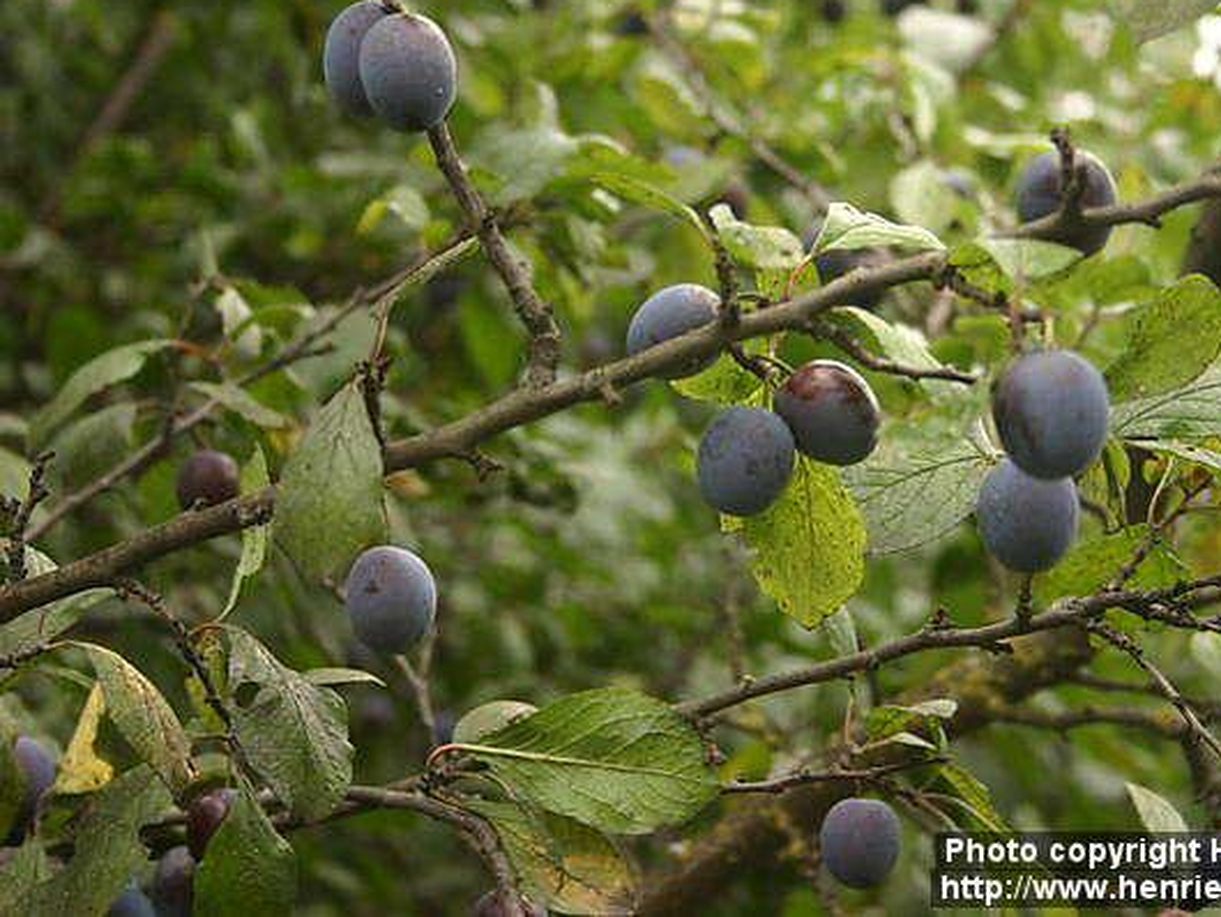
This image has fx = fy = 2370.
Q: is the small unripe plum near (x=1051, y=413) nearer to camera compared to the brown branch near (x=973, y=639)
A: yes
Q: is the spot at pixel (x=1051, y=402) nearer to camera compared to the green leaf near (x=604, y=761)
A: yes
Q: is the reddish brown plum near (x=830, y=413) nearer to camera compared to the spot at pixel (x=524, y=157)
A: yes
Q: what is distance of the spot at pixel (x=623, y=768) to the camera
[centimetres] Tell me briefly.
A: Approximately 51.1 cm.
Q: How far is the brown branch near (x=973, y=639) located from the green leaf near (x=604, y=761)? [centimetres] Tell me briefly.
A: roughly 8.4 cm
Q: Along the viewing direction, how far away is the spot at pixel (x=789, y=434)? [centimetres] Tell me briefly.
A: It's 47.2 cm away.
Q: I'd like to know the distance between the reddish brown plum near (x=830, y=413) and the small unripe plum near (x=1051, y=413). [centimetres] Tell me briefly.
A: That's roughly 5.7 cm.
